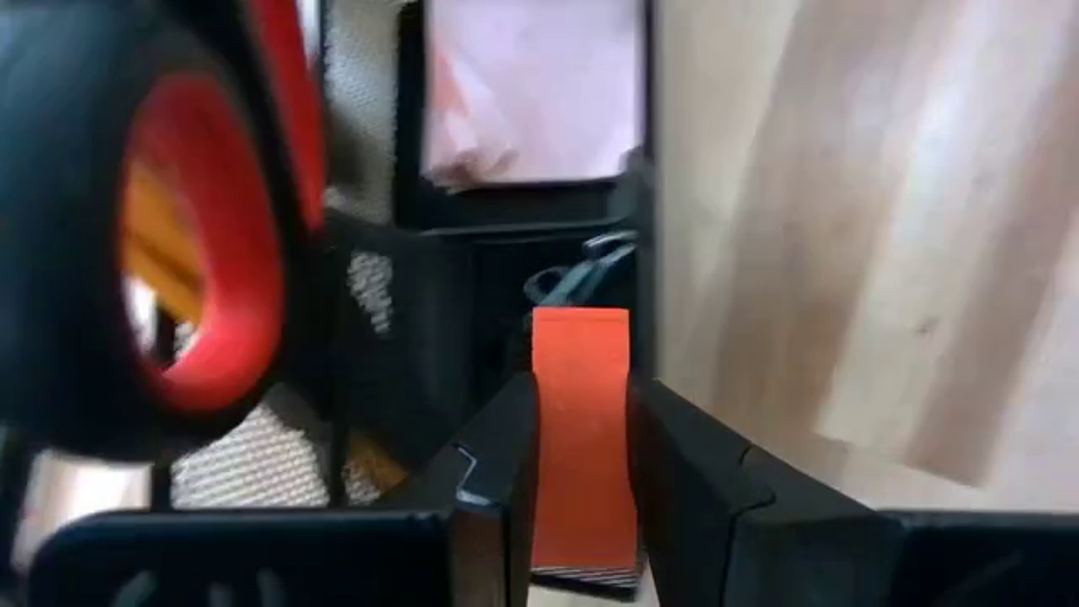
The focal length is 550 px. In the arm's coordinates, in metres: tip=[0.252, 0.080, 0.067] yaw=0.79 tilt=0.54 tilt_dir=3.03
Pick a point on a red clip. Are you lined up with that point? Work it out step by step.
Red clip: pixel (580, 365)
Spot straight below the gripper: (593, 403)
Gap right in the image ≈ 0.001 m
Gap up in the image ≈ 0.008 m
Image right, in the arm's axes = (cos(yaw), sin(yaw)) = (cos(0.79), sin(0.79)) = (0.704, 0.710)
Image up, in the arm's axes = (-sin(yaw), cos(yaw)) = (-0.710, 0.704)
Move = gap right * image right + gap up * image up = 0.001 * (0.704, 0.710) + 0.008 * (-0.710, 0.704) = (-0.005, 0.006) m
Goal = tip + move = (0.252, 0.080) + (-0.005, 0.006) = (0.247, 0.086) m
Distance to move = sqrt((-0.005)^2 + 0.006^2) = 0.008 m
Lined up (within 0.02 m)? 0.008 < 0.02, so yes
